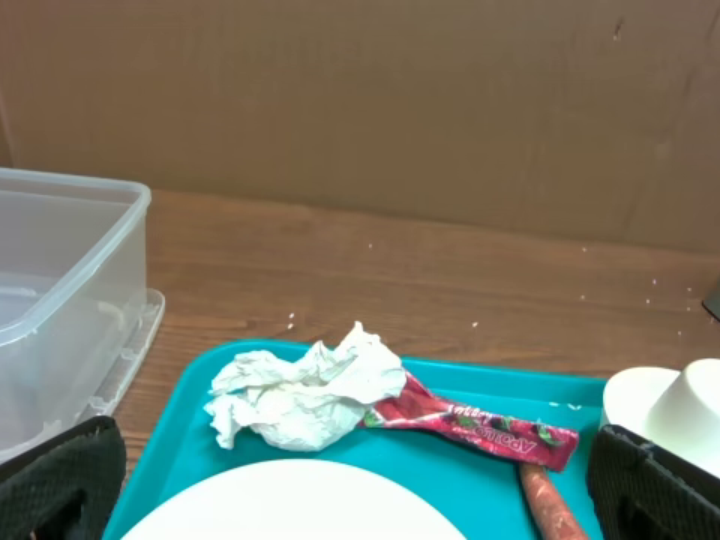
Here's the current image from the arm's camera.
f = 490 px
hand left of the red packet? True or false?
Answer: true
Is the napkin at pixel x=302, y=399 located at a straight-line distance greater than 12 inches from the gripper's fingertips? True or false?
Answer: false
